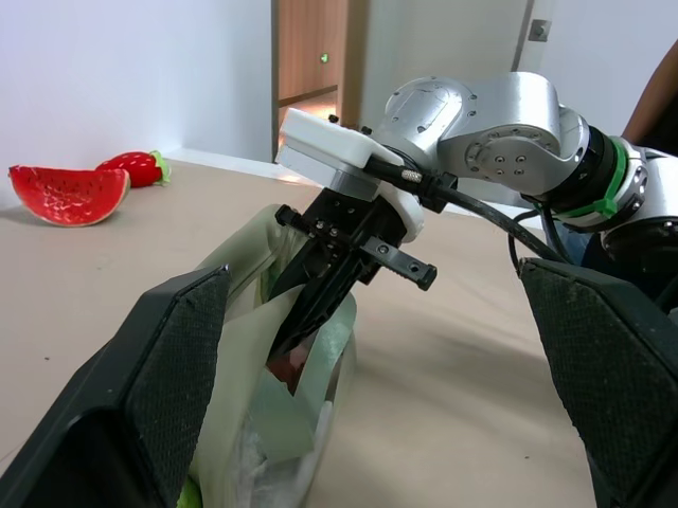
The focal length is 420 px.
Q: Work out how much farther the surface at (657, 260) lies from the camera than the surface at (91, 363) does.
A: The camera's distance to the surface at (657, 260) is greater than its distance to the surface at (91, 363) by 214 mm.
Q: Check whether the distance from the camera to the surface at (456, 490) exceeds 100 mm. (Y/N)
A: Y
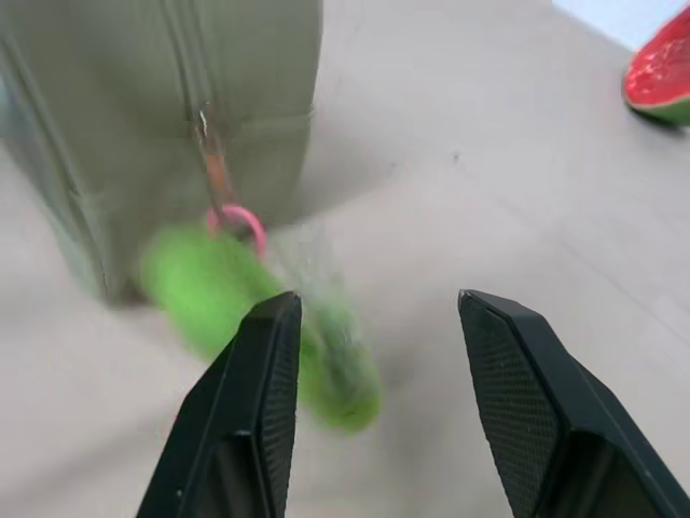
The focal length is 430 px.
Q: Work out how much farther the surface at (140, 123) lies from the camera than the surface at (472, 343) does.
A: The camera's distance to the surface at (140, 123) is greater than its distance to the surface at (472, 343) by 36 mm.
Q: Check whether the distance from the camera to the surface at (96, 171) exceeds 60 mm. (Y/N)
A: Y
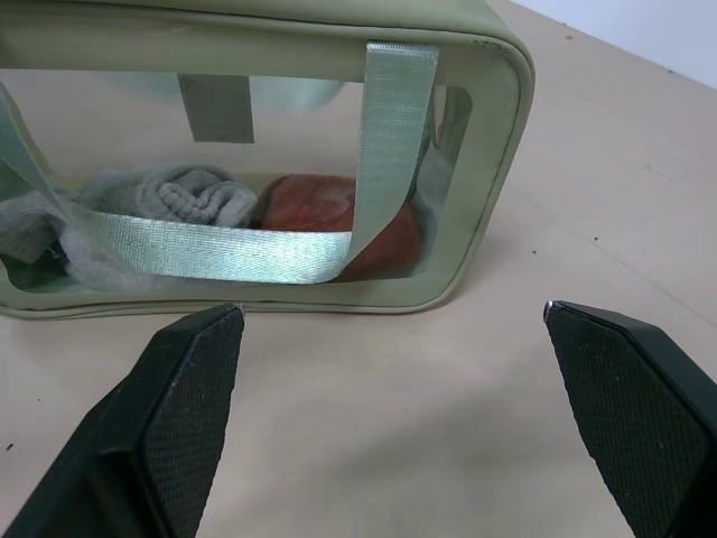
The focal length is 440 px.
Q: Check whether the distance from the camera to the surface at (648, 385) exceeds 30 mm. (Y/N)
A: Y
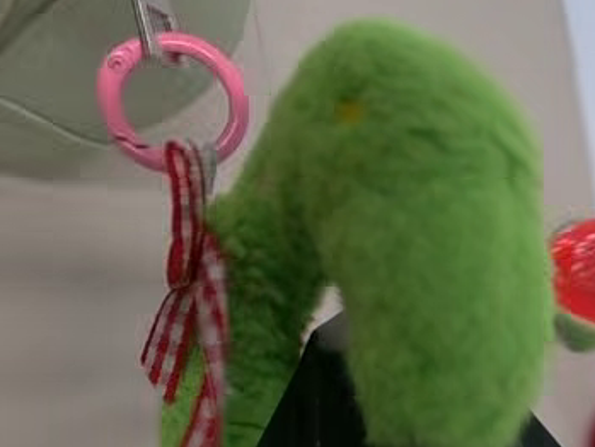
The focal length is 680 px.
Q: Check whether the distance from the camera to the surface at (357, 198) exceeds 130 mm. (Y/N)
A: N
